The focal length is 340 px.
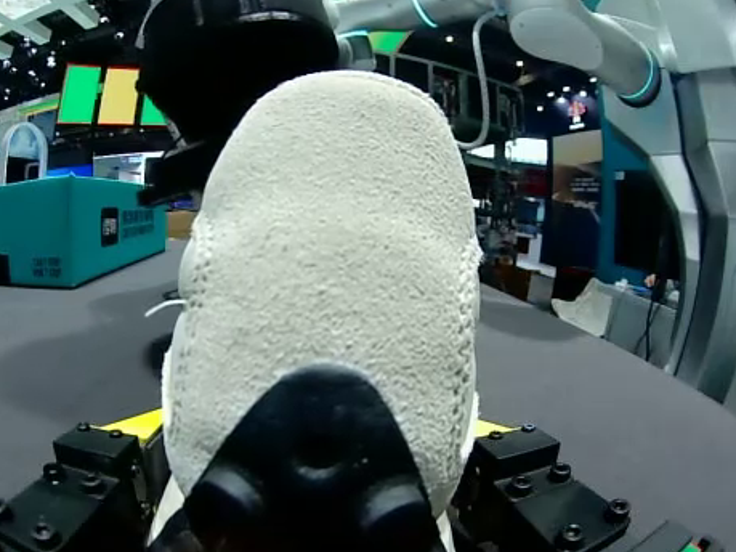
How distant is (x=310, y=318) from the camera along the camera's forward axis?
5.9 centimetres

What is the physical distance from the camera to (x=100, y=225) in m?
0.351

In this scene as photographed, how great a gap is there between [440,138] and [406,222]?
2.6cm

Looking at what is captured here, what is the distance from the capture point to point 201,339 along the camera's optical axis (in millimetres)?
57

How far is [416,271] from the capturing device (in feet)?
0.211

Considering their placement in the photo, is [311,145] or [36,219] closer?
[311,145]

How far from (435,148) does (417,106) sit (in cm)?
1.3

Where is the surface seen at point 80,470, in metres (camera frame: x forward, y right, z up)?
(0.046, -0.064, -0.045)

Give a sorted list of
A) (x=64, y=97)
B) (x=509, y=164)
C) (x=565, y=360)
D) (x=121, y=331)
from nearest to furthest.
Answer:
(x=121, y=331), (x=565, y=360), (x=509, y=164), (x=64, y=97)

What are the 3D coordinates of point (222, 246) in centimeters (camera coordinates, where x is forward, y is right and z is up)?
(6.2, -2.8, 0.6)

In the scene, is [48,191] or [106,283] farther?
[106,283]

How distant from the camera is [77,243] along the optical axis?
299mm

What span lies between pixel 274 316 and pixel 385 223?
2.8 cm

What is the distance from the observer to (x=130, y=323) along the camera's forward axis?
23.3 centimetres

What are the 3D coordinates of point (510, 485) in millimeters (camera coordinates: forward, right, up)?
(62, 34, -46)

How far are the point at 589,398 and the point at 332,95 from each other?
0.766ft

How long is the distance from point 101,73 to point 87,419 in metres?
6.413

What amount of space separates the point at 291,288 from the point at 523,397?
0.618ft

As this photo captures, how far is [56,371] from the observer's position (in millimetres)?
135

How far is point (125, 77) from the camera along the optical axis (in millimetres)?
3832

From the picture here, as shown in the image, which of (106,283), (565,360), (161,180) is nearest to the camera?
(161,180)

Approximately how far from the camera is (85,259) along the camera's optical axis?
32.0 cm

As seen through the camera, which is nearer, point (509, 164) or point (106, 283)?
point (106, 283)
